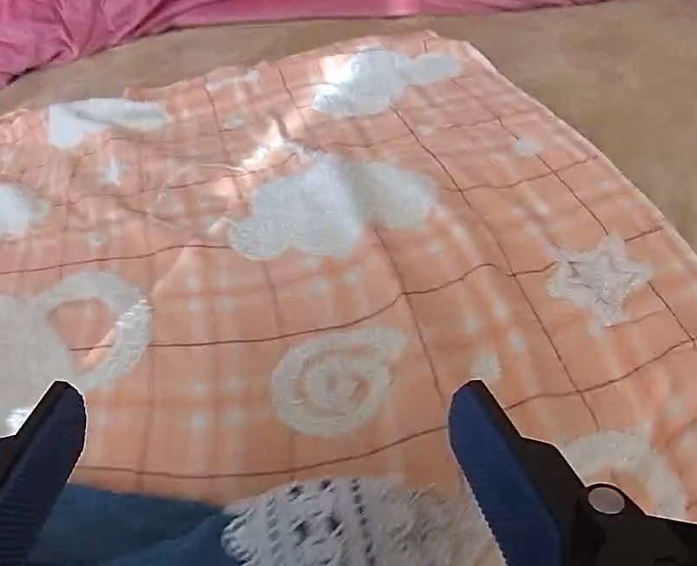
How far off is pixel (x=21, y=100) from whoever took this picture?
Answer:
62.8 cm
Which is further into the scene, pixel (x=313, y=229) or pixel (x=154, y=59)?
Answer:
pixel (x=154, y=59)
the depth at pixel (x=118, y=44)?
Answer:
69.6 cm
